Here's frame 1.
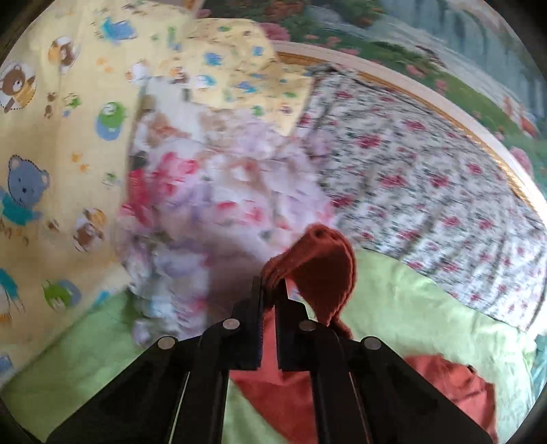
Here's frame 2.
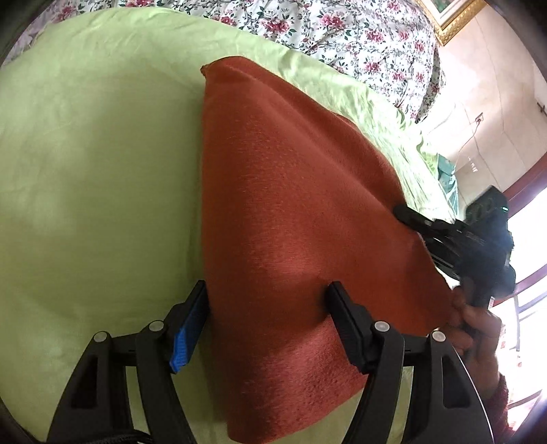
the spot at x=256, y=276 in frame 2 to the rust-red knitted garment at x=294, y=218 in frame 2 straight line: 4 cm
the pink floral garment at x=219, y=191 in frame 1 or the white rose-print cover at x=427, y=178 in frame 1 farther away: The white rose-print cover
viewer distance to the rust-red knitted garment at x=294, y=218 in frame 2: 12 cm
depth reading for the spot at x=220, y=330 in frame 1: 7 cm
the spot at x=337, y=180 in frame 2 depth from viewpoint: 16 cm
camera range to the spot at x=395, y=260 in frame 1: 46 cm
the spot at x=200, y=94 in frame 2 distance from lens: 19 cm
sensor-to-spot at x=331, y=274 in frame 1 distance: 12 cm
